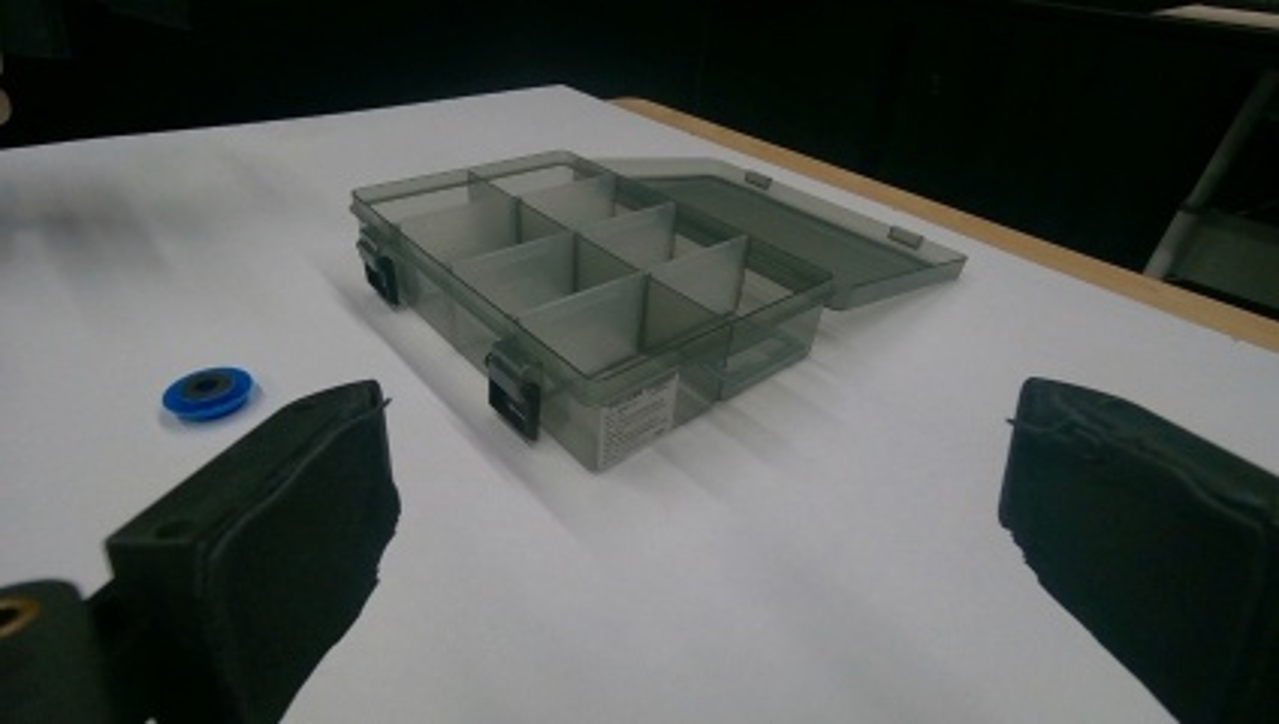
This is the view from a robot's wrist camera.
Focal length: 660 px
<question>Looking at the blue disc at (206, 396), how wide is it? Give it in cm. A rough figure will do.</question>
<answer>Approx. 3 centimeters.</answer>
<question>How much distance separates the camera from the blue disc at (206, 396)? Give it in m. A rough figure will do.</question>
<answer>Approx. 0.24 meters.</answer>
